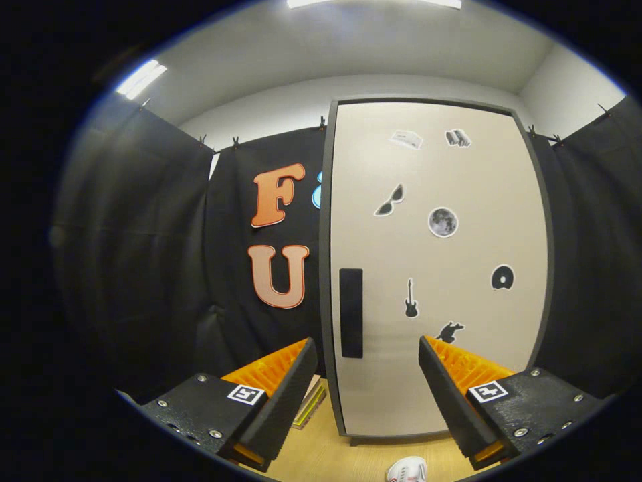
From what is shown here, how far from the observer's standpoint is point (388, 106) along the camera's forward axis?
12.73 inches

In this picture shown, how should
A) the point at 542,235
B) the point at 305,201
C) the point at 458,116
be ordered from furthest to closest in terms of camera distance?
the point at 305,201
the point at 458,116
the point at 542,235

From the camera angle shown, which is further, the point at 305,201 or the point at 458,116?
the point at 305,201

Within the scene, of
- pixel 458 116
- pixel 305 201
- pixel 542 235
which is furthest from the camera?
pixel 305 201

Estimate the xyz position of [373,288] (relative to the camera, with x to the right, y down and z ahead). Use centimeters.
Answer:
(7.2, 7.6, 29.4)

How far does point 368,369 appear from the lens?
28.2 centimetres

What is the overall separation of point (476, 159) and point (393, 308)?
30.4cm

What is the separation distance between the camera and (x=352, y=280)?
30.2 cm

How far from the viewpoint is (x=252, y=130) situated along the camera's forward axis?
1.266 metres

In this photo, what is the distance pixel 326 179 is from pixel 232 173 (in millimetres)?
990

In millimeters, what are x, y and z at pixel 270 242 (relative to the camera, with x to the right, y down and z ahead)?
(-225, 7, 954)

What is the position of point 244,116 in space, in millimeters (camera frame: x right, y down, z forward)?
(-654, -1082, 1360)

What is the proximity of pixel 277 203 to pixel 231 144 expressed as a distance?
28.70 inches

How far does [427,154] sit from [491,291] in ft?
0.869

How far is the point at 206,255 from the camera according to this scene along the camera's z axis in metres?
1.014

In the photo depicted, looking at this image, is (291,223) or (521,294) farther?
(291,223)

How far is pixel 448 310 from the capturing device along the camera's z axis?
258mm

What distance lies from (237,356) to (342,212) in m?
1.033

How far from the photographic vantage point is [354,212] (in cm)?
31.4

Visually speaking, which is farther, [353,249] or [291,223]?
[291,223]

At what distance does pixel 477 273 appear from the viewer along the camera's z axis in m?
0.251

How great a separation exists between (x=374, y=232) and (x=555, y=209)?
105.0 cm

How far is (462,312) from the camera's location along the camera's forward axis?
25.1cm
